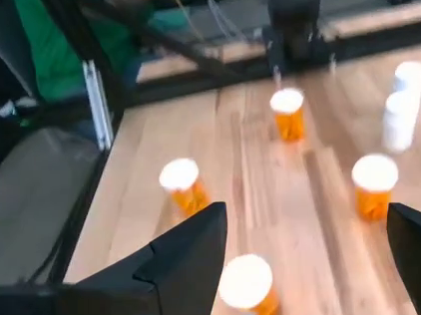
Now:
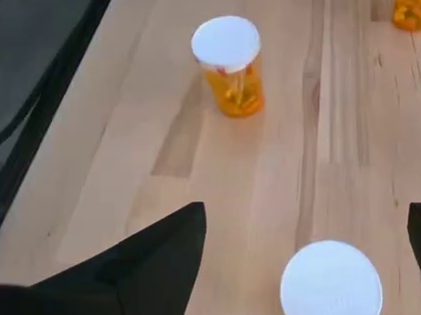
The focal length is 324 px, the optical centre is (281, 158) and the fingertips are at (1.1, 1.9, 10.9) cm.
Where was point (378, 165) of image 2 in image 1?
[282, 223]
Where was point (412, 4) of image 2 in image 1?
[290, 128]
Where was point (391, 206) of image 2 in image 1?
[293, 246]
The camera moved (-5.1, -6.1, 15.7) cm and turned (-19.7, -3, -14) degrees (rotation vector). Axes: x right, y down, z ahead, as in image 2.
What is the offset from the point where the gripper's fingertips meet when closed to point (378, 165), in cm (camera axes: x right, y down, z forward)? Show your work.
Same point in image 1: (282, 223)
Lens distortion: small
Corrected for the turn = (282, 223) rotated by (19.7, 3, 14) degrees = (297, 112)
Shift in x = 297 − 378 = -81 px
Pixels from centre = 297 − 281 = 16 px
Depth = (focal length × move right − pixels from centre × move ahead) / shift = (324 × (-5.1) − 16 × 15.7) / (-81) = (-1652.4 − 251.2) / (-81) = -1903.6 / (-81) = 23.5 cm
Right of the camera = (x − centre x) × depth / focal length = (378 − 281) × 23.5 / 324 = 7.0 cm
Down from the camera = (y − centre y) × depth / focal length = (165 − 158) × 23.5 / 324 = 0.5 cm
Offset = (right, down, depth) − fingertips = (7.0, 0.5, 23.5) − (1.1, 1.9, 10.9) = (5.9, -1.4, 12.6) cm
If I closed now, would that point be between the fingertips? no
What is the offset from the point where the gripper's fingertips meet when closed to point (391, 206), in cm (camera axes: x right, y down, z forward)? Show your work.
Same point in image 1: (293, 246)
Lens distortion: small
Corrected for the turn = (293, 246) rotated by (19.7, 3, 14) degrees = (302, 136)
Shift in x = 302 − 391 = -89 px
Pixels from centre = 302 − 281 = 21 px
Depth = (focal length × move right − pixels from centre × move ahead) / shift = (324 × (-5.1) − 21 × 15.7) / (-89) = (-1652.4 − 329.7) / (-89) = -1982.1 / (-89) = 22.3 cm
Right of the camera = (x − centre x) × depth / focal length = (391 − 281) × 22.3 / 324 = 7.6 cm
Down from the camera = (y − centre y) × depth / focal length = (206 − 158) × 22.3 / 324 = 3.3 cm
Offset = (right, down, depth) − fingertips = (7.6, 3.3, 22.3) − (1.1, 1.9, 10.9) = (6.5, 1.4, 11.4) cm
If I closed now, would that point be between the fingertips? no
